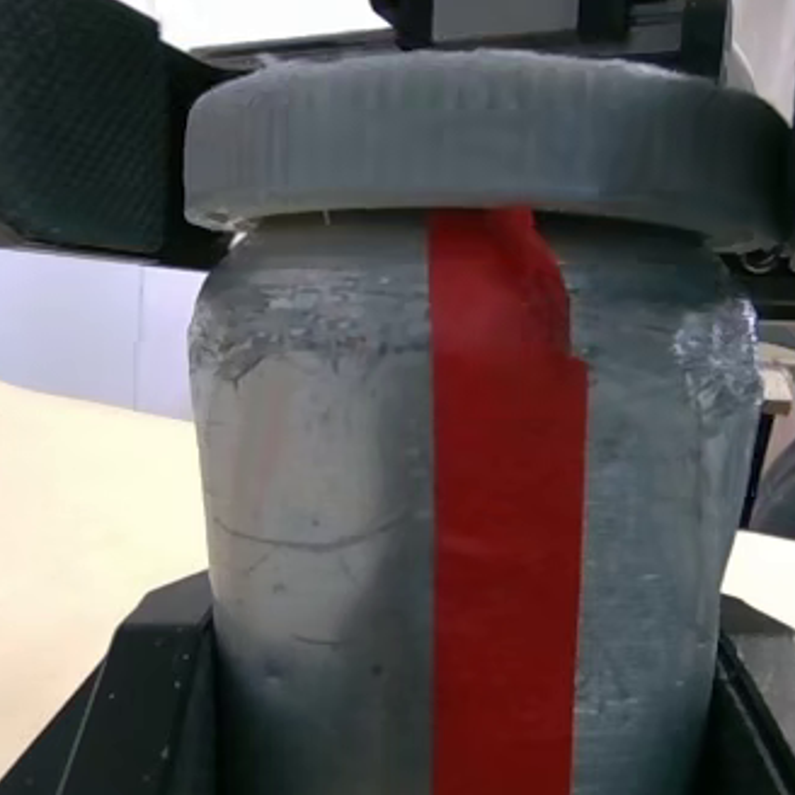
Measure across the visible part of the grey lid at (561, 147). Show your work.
Real span: about 4.2 cm
Endpoints: (188, 130), (786, 158)
Span in pixels = sqrt((786 - 188)^2 + (158 - 130)^2) = 599 px
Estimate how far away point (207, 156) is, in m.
0.067
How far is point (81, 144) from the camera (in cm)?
7.6
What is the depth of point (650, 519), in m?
0.064
